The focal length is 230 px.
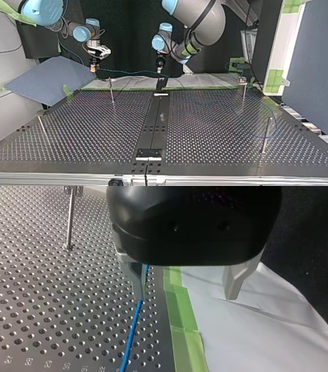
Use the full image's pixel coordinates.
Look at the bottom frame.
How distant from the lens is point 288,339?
1.511 ft

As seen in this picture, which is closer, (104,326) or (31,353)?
(31,353)

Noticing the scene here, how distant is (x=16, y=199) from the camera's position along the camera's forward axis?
55.7 centimetres

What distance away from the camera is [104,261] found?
465 millimetres

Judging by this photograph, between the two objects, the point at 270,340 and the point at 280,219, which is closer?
the point at 270,340

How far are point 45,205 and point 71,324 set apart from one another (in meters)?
0.399

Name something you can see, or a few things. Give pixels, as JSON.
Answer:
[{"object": "thin blue cable", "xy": [133, 329]}]

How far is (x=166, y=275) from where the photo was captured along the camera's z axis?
499mm

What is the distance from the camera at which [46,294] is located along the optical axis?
13.69 inches

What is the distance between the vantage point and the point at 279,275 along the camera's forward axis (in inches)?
28.41

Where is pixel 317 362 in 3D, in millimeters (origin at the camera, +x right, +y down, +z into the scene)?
(275, 140, 428)

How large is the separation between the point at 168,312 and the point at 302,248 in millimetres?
476

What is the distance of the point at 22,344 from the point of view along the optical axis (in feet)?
0.901

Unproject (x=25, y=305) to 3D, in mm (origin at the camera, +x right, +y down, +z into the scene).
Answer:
(-192, 26, 320)

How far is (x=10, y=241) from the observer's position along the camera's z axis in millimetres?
423

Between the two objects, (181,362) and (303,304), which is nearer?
(181,362)

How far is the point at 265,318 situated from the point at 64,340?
392mm

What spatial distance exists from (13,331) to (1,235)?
236 millimetres
